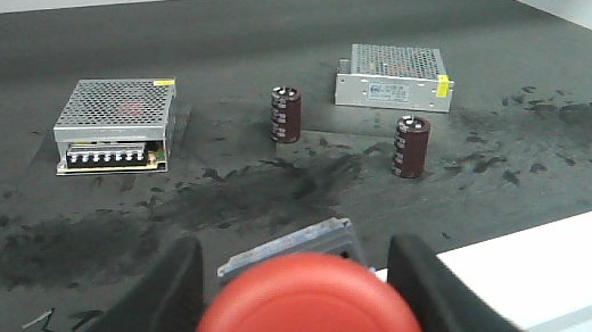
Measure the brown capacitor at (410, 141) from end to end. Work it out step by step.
Physical span ≈ 5.6 cm
Edge pixels: (405, 176), (414, 116)
Span in the image = √((414 − 405)² + (176 − 116)²) = 61 px
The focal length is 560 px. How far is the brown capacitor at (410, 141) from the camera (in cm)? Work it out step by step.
Depth = focal length × physical span / span in the image = 560 × 5.6 / 61 = 51.4 cm
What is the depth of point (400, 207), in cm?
48.0
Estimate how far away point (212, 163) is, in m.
0.53
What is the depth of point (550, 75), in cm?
73.9
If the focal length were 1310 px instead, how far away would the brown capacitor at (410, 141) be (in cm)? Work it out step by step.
Depth = focal length × physical span / span in the image = 1310 × 5.6 / 61 = 120.3 cm
